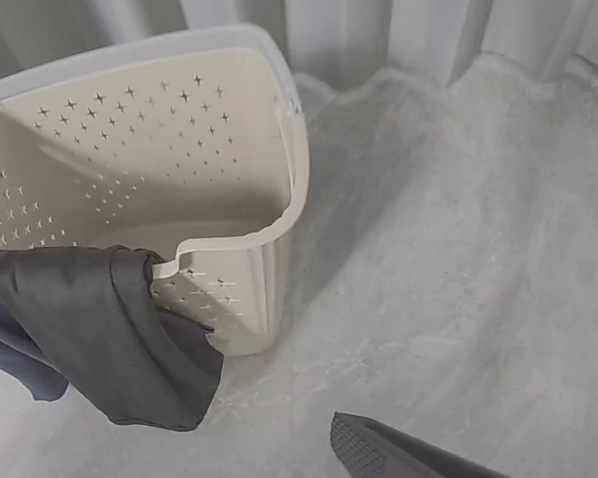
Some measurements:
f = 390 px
* **depth difference (the point at (383, 345) farther than the point at (52, 276)):** 321 millimetres.
* **the point at (392, 284) distance from the point at (150, 309):** 424 millimetres.
* **the point at (434, 407) camera range:** 525 millimetres.
* **more remote of the point at (392, 284) and the point at (150, 309):** The point at (392, 284).
* **the point at (269, 333) z distance from camera:** 471 millimetres.
